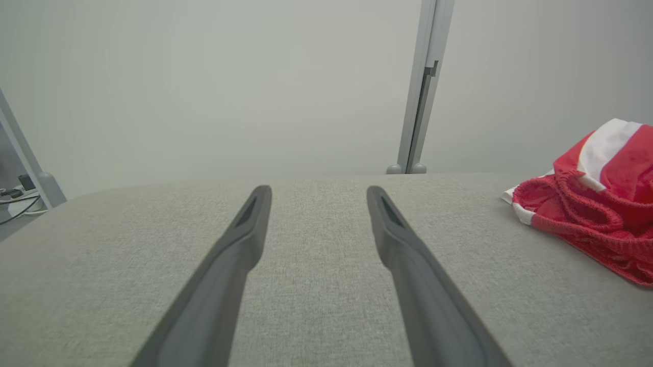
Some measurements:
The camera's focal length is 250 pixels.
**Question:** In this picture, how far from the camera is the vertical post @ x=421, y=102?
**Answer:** 62.4 cm

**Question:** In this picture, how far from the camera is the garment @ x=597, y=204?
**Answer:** 21.1 cm

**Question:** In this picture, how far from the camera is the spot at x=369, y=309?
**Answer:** 17.9 cm

